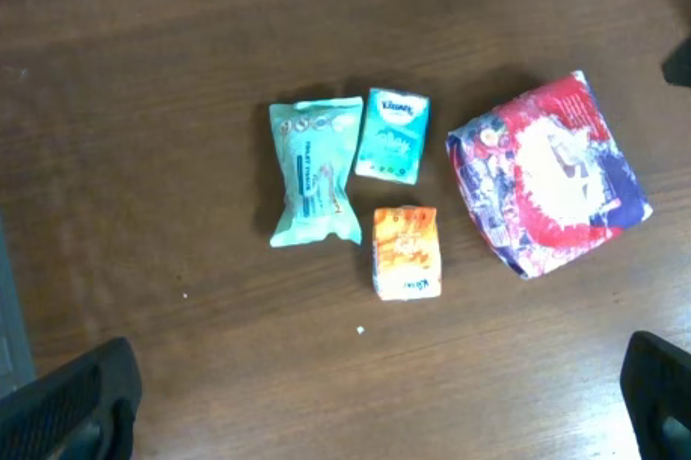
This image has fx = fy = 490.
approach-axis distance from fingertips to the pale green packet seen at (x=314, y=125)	0.307 metres
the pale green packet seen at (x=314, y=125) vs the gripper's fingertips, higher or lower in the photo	higher
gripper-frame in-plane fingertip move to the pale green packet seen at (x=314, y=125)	0.057 metres to the left and 0.056 metres down
